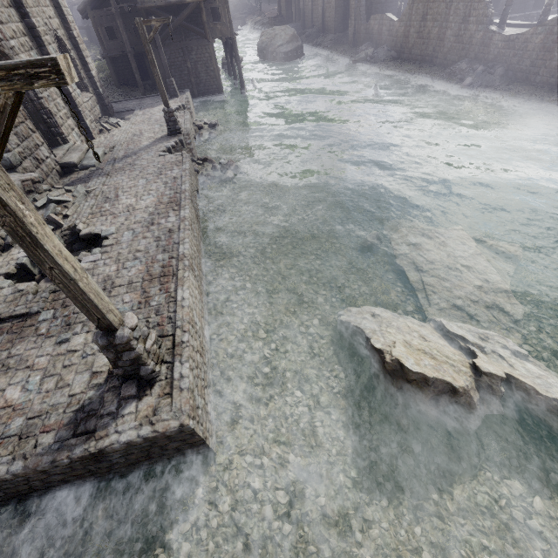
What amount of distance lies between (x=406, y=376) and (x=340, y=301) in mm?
3418

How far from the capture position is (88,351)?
5910 millimetres

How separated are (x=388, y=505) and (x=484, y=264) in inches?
293

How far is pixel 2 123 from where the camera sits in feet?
8.19

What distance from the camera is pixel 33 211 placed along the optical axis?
329cm

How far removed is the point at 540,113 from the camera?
56.1 feet

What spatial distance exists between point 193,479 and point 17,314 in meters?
5.74

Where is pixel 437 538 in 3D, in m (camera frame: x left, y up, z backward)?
(-2.75, -4.51, -4.86)

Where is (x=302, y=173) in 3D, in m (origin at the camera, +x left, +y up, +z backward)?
(-1.27, 5.81, -15.30)

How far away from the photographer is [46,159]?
39.8 feet

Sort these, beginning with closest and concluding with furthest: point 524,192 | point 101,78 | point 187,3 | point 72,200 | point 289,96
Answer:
point 72,200 < point 524,192 < point 187,3 < point 289,96 < point 101,78

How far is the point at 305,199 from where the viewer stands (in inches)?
527

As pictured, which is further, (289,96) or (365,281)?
(289,96)

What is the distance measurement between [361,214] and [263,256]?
5.01m

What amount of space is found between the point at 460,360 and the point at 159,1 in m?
30.9

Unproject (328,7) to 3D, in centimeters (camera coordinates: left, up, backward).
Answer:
(-712, 3924, -4031)

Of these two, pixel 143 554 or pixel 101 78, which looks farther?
pixel 101 78

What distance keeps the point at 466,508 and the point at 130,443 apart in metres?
6.08

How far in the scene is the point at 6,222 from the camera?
10.2 feet

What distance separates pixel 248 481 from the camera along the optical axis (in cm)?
548

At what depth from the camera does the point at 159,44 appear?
20.5 m

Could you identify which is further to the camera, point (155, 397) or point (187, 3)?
point (187, 3)

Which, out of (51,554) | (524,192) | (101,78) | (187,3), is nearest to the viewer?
(51,554)
